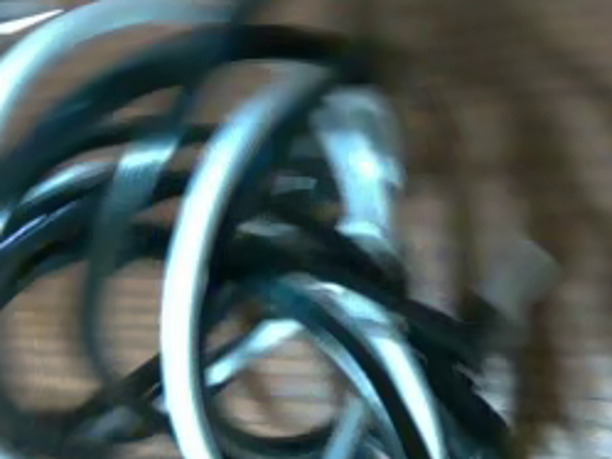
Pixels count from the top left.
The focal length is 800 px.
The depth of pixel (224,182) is 10.8 cm.
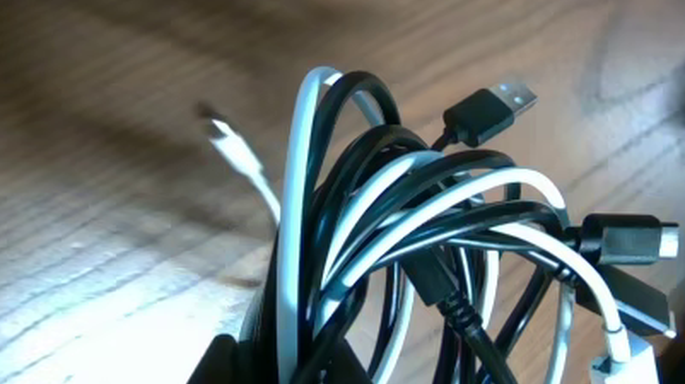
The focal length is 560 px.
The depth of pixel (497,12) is 25.5 cm.
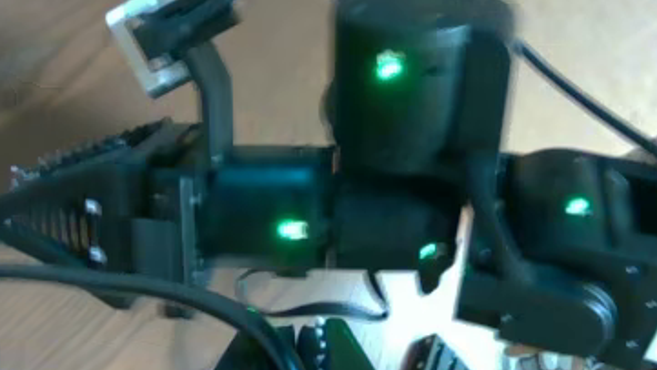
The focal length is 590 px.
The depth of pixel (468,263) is 22.8 cm.
